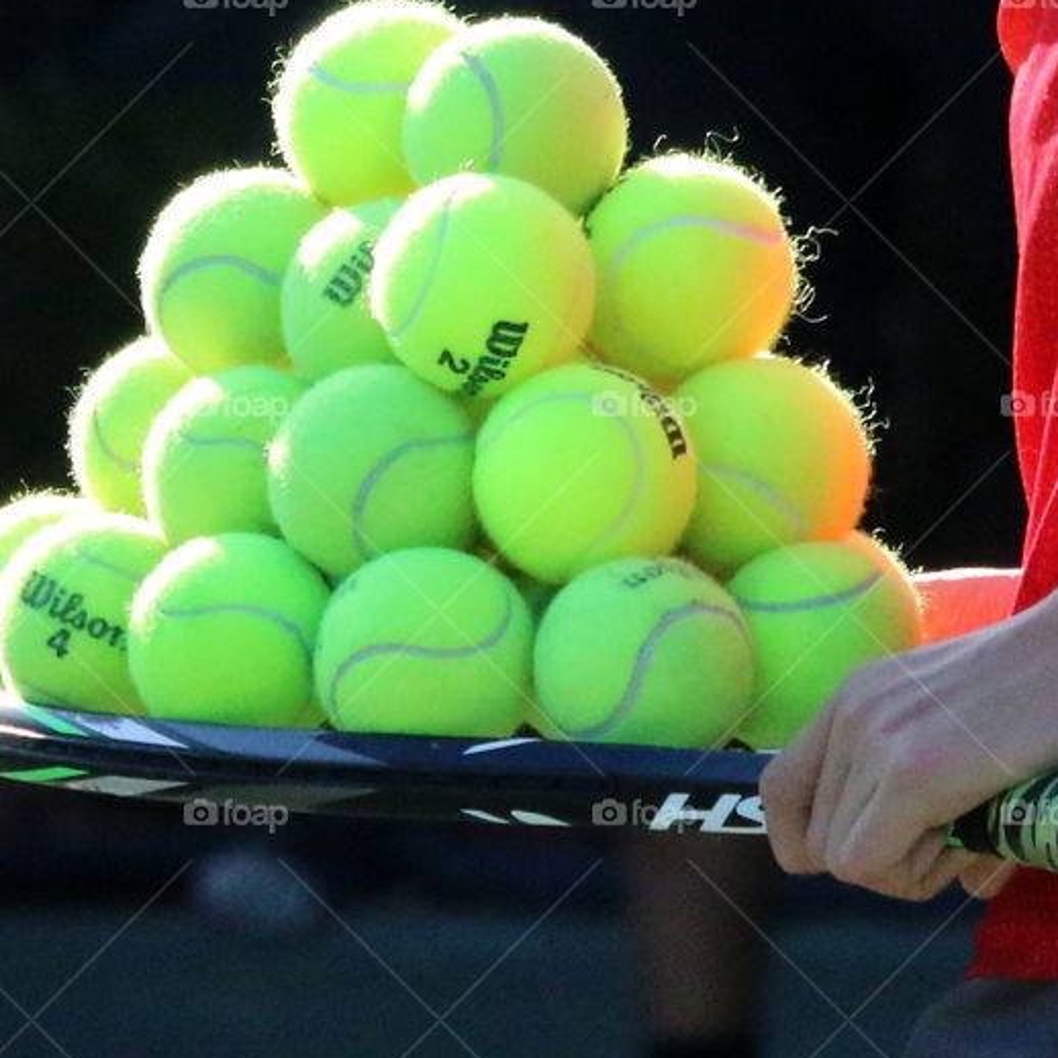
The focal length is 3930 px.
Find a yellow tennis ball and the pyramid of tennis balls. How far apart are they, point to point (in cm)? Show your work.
Yellow tennis ball: pixel (517, 111), depth ~ 135.8 cm
Pyramid of tennis balls: pixel (446, 431), depth ~ 134.5 cm
Offset across the image ~ 11.3 cm
Depth offset = 135.8 - 134.5 = 1.3 cm
Straight-line distance = sqrt(offset across the image**2 + depth offset**2) = sqrt(11.3**2 + 1.3**2) = 11.4 cm
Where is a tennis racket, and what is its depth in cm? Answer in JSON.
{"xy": [722, 799], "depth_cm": 112.7}
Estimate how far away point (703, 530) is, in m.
1.37
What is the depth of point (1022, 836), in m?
1.01
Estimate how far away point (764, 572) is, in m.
1.32
